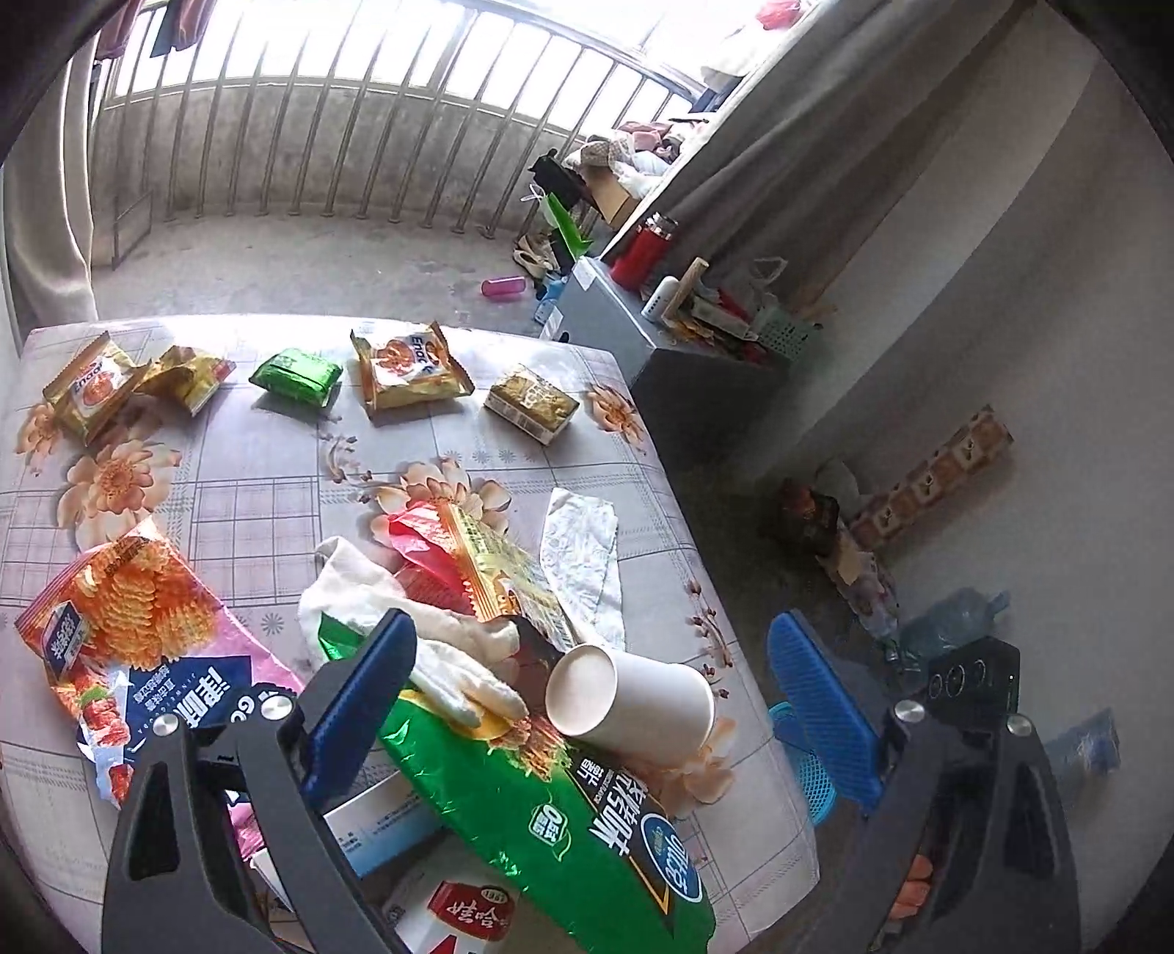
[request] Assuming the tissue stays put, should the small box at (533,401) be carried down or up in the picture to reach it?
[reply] Down.
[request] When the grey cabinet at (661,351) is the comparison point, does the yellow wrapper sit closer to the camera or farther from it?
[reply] Closer.
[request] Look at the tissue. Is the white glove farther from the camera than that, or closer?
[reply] Closer.
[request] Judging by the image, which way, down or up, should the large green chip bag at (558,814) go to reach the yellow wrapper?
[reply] Up.
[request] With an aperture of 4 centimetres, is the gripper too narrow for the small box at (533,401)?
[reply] Yes.
